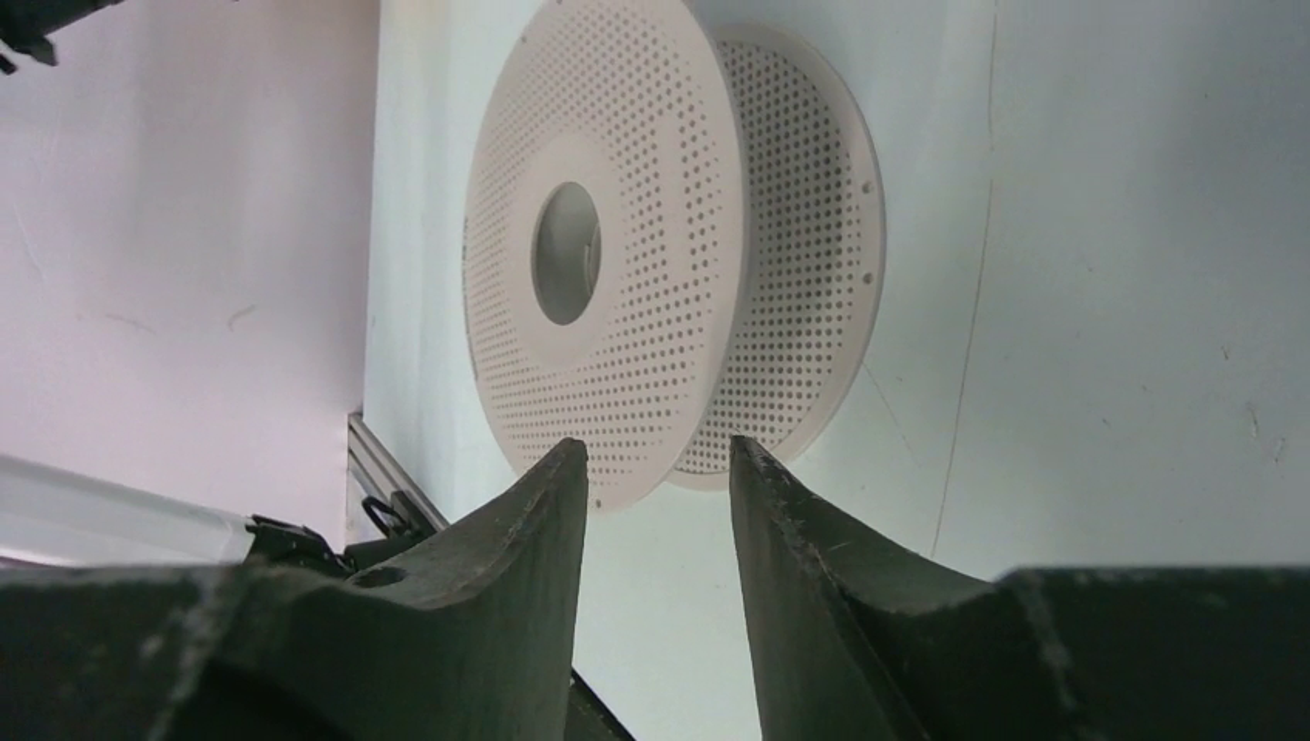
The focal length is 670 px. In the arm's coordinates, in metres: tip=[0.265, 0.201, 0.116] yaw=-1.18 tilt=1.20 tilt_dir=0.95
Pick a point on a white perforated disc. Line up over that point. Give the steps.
White perforated disc: pixel (612, 122)
Spot straight below the gripper: (919, 432)
Offset right in the picture ≈ -0.068 m
Offset up in the picture ≈ 0.104 m
Picture right, in the arm's axes = (cos(yaw), sin(yaw)) = (cos(-1.18), sin(-1.18)) = (0.381, -0.925)
Picture up, in the arm's axes = (-sin(yaw), cos(yaw)) = (0.925, 0.381)
Move = offset right * picture right + offset up * picture up = -0.068 * (0.381, -0.925) + 0.104 * (0.925, 0.381) = (0.070, 0.103) m
Target = tip + move = (0.265, 0.201) + (0.070, 0.103) = (0.335, 0.304) m
Length of the move = sqrt(0.070^2 + 0.103^2) = 0.125 m
Lined up to begin with (within 0.02 m)? 0.125 >= 0.02, so no
